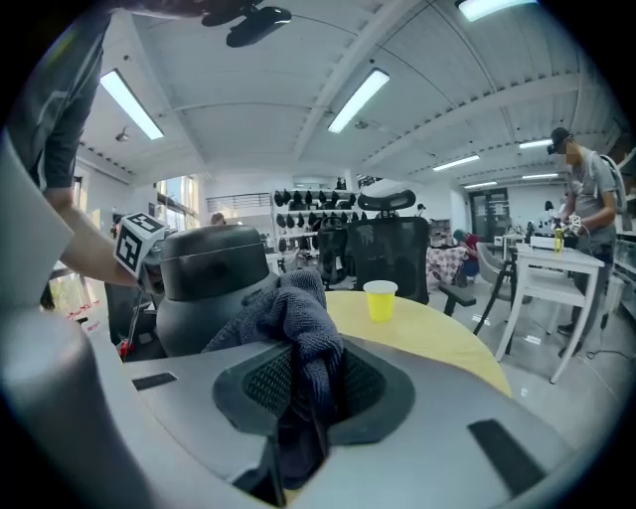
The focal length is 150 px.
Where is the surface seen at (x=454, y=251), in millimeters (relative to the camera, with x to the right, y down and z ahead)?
(1710, -87, 1515)

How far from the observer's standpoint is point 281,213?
2.542m

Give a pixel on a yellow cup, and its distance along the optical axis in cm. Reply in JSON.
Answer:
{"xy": [380, 298], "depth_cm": 29.6}

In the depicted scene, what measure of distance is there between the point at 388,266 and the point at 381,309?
660 mm

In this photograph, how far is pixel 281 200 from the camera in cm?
249.9

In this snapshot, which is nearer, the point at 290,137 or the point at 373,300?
the point at 373,300

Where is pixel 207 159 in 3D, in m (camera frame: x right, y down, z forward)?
(-2.252, -1.978, 2.275)

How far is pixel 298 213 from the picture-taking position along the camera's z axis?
2.655m

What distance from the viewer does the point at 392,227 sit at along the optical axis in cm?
89.6

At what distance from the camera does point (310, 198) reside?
272.8 centimetres

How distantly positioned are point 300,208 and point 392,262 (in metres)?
2.241

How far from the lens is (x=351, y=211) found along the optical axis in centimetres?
309.1

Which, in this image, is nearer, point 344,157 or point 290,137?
point 290,137

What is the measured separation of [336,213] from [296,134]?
170.2 centimetres

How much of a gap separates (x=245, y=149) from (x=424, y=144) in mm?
3856

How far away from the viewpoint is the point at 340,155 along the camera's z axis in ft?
10.474

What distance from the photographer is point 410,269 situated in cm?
83.3

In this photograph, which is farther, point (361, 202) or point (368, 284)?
point (361, 202)
